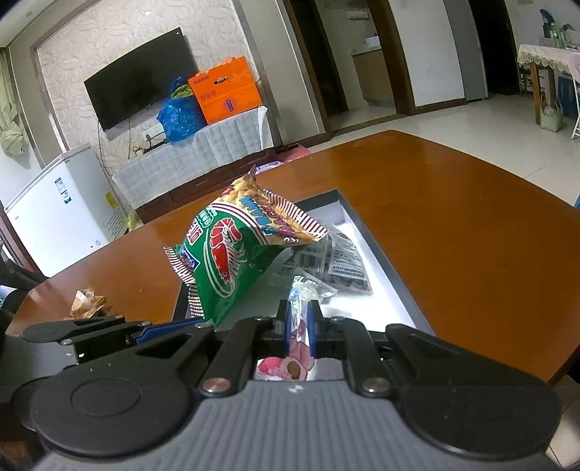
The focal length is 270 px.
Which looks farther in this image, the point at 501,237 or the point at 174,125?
the point at 174,125

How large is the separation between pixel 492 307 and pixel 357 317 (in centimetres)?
10.7

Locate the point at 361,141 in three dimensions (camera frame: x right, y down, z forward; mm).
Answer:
(137, -213, 527)

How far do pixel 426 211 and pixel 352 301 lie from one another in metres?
0.147

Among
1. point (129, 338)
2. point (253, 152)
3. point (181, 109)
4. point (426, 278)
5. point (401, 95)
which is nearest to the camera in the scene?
point (129, 338)

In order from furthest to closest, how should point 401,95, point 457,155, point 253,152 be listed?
point 401,95, point 253,152, point 457,155

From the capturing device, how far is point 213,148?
5.693ft

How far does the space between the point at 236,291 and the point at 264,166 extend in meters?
1.743

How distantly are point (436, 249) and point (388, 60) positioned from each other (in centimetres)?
284.3

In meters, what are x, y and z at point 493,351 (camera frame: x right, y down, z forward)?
(0.130, 0.072, 0.131)

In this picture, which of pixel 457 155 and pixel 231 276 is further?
pixel 457 155

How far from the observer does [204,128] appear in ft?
5.412

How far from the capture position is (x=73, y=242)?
155.4 centimetres

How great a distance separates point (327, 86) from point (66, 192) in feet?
10.526

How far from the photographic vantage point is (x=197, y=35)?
5.229ft

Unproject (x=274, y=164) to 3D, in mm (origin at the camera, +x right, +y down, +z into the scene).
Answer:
(-149, -546, 1824)

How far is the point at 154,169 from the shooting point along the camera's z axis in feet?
5.568

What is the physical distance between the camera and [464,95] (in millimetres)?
2358

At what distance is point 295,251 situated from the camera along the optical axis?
20.9 cm

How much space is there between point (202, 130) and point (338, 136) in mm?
1243

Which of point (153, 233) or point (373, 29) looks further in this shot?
point (373, 29)

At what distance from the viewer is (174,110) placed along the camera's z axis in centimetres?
154.0

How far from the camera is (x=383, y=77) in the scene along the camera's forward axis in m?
2.645
